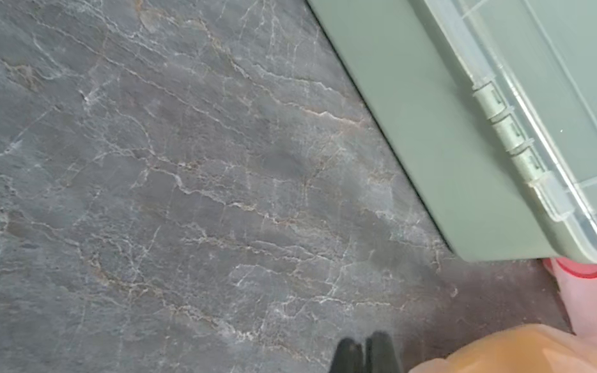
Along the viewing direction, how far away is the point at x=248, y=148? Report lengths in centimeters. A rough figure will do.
27
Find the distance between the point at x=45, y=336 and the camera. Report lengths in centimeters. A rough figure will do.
20
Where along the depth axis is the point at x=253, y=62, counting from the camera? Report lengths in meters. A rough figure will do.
0.29
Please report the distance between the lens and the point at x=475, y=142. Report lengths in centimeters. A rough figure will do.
25
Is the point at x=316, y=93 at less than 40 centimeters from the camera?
yes
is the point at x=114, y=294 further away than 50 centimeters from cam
no
